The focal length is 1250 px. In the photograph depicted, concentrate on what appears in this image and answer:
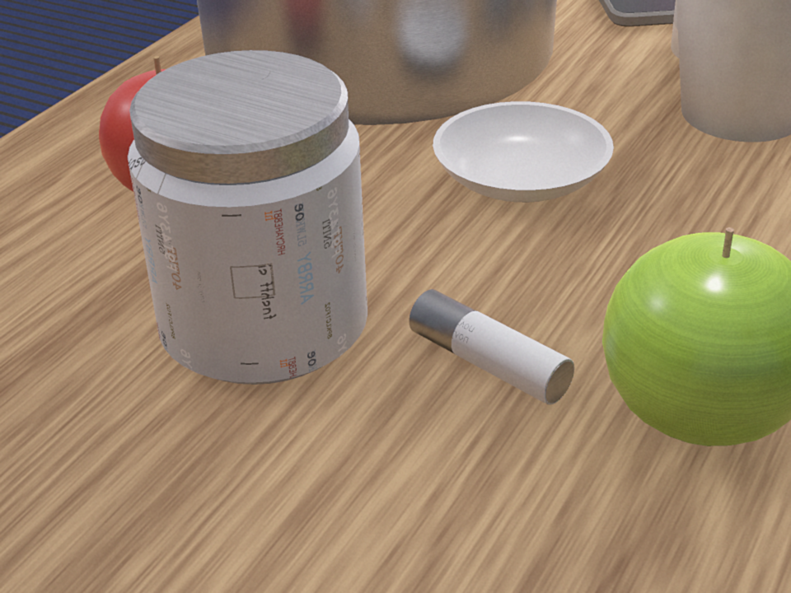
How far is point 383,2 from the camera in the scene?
58.4 centimetres

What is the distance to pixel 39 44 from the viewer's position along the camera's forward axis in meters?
2.25

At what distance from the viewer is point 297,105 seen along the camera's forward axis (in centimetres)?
42.5

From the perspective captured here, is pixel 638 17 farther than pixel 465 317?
Yes

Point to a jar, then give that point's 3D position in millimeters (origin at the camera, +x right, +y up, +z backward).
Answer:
[250, 214], at (-48, 27, -413)

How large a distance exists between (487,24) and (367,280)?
16.6 centimetres

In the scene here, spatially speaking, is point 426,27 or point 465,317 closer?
point 465,317

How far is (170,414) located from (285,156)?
10.8cm

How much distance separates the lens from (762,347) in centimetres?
38.8

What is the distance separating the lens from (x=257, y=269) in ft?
1.40

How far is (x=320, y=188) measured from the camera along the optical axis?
0.42 meters

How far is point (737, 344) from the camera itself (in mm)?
387

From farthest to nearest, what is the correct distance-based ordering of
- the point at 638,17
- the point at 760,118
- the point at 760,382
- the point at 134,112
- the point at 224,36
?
1. the point at 638,17
2. the point at 224,36
3. the point at 760,118
4. the point at 134,112
5. the point at 760,382

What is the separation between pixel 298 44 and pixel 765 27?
217mm

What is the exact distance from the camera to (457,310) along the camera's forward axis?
1.531 feet

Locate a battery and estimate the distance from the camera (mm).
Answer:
(492, 346), 453 mm

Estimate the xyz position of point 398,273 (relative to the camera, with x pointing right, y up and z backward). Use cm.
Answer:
(0.1, 1.0, -51.9)

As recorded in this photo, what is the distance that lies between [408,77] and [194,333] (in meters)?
0.21

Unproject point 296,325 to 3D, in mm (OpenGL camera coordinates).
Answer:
(-35, -10, -445)
